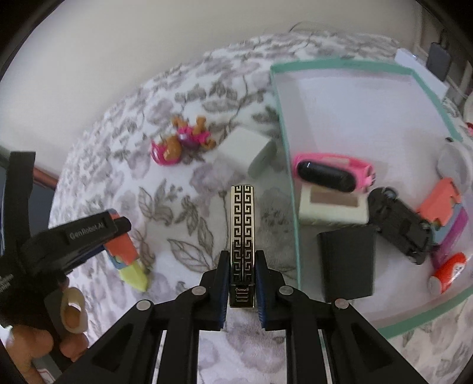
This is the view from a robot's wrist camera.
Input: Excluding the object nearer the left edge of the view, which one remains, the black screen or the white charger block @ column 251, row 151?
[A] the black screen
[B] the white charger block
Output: A
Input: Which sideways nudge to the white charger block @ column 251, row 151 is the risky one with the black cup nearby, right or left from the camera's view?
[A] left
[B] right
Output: B
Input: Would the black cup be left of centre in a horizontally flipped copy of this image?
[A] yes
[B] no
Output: A
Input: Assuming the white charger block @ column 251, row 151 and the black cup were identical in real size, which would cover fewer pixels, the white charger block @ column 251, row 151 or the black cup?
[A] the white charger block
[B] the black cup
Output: A
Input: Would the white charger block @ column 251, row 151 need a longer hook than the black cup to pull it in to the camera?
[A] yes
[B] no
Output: A
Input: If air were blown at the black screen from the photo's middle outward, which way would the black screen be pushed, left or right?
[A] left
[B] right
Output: B
